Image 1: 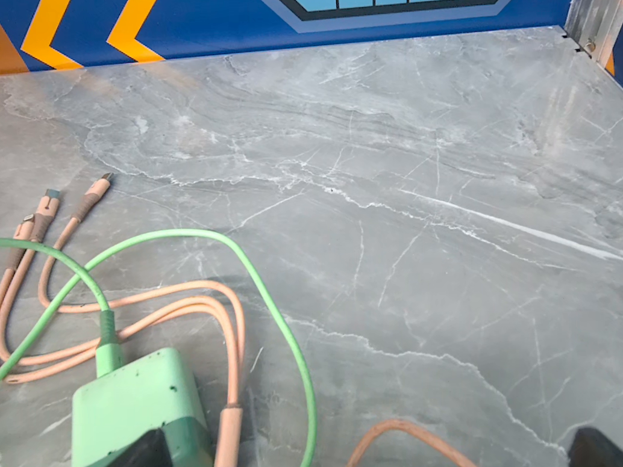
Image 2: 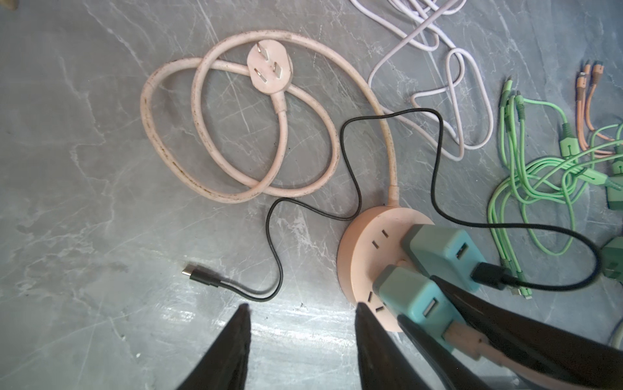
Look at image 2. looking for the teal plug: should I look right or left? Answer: right
